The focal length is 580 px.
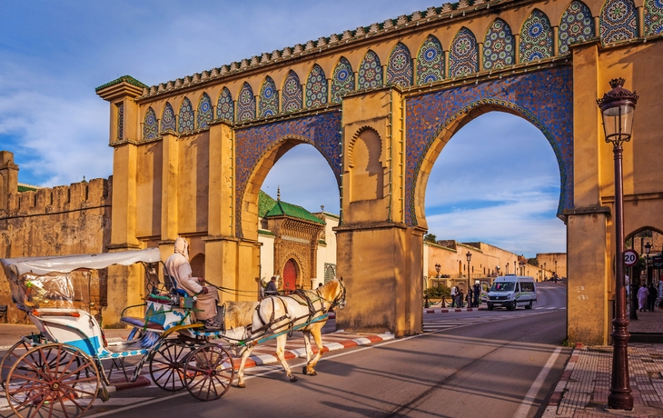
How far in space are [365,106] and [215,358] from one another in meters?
8.78

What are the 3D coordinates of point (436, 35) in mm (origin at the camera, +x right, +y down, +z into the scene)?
(2620, -4322, 14391)

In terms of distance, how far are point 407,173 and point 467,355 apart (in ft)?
17.3

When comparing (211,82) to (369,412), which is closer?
(369,412)

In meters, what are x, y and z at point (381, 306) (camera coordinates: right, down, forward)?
(1.24, 2.41, 14.21)

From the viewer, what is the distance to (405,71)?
14.8 meters

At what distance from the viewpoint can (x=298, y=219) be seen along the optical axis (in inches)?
1280

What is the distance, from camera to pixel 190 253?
59.8 ft

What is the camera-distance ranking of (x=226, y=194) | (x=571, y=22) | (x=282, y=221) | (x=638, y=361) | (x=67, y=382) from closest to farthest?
1. (x=67, y=382)
2. (x=638, y=361)
3. (x=571, y=22)
4. (x=226, y=194)
5. (x=282, y=221)

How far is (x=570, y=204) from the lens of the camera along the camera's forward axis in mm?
12414

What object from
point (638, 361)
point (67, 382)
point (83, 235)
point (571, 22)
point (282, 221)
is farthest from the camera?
point (282, 221)

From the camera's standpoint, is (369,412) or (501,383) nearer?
(369,412)

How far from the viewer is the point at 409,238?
14742 millimetres

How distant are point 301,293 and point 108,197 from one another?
13.8 metres

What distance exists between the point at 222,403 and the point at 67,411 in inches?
68.2

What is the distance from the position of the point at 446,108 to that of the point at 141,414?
34.2 feet

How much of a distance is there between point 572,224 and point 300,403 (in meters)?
7.76

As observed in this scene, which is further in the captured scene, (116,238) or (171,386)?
(116,238)

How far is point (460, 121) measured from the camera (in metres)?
14.3

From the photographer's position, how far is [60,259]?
6.76m

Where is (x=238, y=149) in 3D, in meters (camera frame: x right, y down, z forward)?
(-2.86, -1.83, 17.70)

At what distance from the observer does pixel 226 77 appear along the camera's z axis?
1791cm

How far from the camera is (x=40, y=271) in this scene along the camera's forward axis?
6559 millimetres
